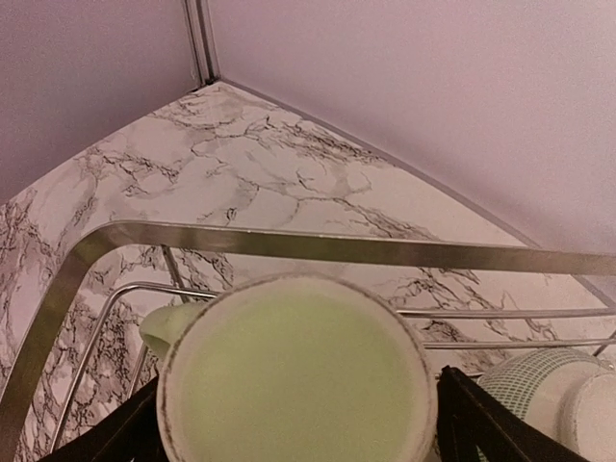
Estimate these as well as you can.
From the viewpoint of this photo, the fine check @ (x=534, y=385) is 0.107 metres away.
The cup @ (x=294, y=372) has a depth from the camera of 0.063 metres.
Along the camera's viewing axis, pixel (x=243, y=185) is 0.297 metres out.
